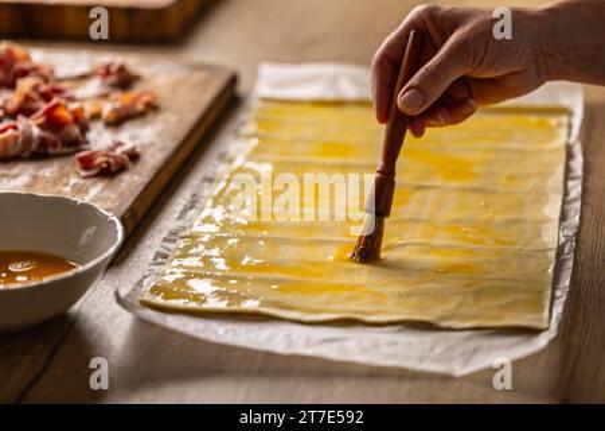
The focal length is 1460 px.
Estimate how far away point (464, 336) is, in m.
0.899
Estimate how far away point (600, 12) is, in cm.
102.0
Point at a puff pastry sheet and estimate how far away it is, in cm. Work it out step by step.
Location: (430, 225)
Opposite edges: (176, 245), (559, 205)
Apparent size = sqrt((559 - 176)^2 + (245 - 205)^2) = 385 px
Physical size: about 26.8 cm
Depth = focal length * physical size / apparent size = 1460 * 26.8 / 385 = 101.6 cm
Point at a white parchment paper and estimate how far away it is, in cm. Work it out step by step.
Location: (375, 338)
Opposite edges: (117, 294), (573, 241)
Apparent size = sqrt((573 - 117)^2 + (294 - 241)^2) = 459 px
Physical size: about 28.3 cm
Depth = focal length * physical size / apparent size = 1460 * 28.3 / 459 = 90.0 cm
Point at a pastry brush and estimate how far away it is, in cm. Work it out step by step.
Location: (386, 162)
Opposite edges: (365, 261), (416, 30)
Apparent size = sqrt((416 - 365)^2 + (261 - 30)^2) = 237 px
Physical size: about 15.9 cm
Depth = focal length * physical size / apparent size = 1460 * 15.9 / 237 = 97.9 cm
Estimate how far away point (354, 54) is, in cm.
141.1
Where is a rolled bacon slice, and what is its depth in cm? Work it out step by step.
Location: (106, 159)
Opposite edges: (77, 167), (137, 151)
Apparent size = sqrt((137 - 77)^2 + (167 - 151)^2) = 62 px
Physical size: about 4.6 cm
Depth = focal length * physical size / apparent size = 1460 * 4.6 / 62 = 108.3 cm
